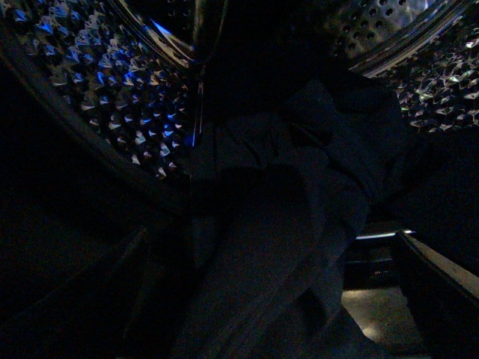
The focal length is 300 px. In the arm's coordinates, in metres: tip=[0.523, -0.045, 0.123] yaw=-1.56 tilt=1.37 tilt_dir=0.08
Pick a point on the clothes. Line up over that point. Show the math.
Clothes: pixel (299, 195)
Where the gripper would land: (286, 280)
Offset right in the image ≈ 0.012 m
Offset up in the image ≈ 0.051 m
Image right, in the arm's axes = (cos(yaw), sin(yaw)) = (cos(-1.56), sin(-1.56)) = (0.011, -1.000)
Image up, in the arm's axes = (-sin(yaw), cos(yaw)) = (1.000, 0.011)
Move = offset right · image right + offset up · image up = 0.012 · (0.011, -1.000) + 0.051 · (1.000, 0.011) = (0.051, -0.011) m
Target = tip + move = (0.523, -0.045) + (0.051, -0.011) = (0.574, -0.056) m
Length of the move = √(0.051² + (-0.011)²) = 0.052 m
Lined up already (within 0.02 m)? 0.052 ≥ 0.02, so no
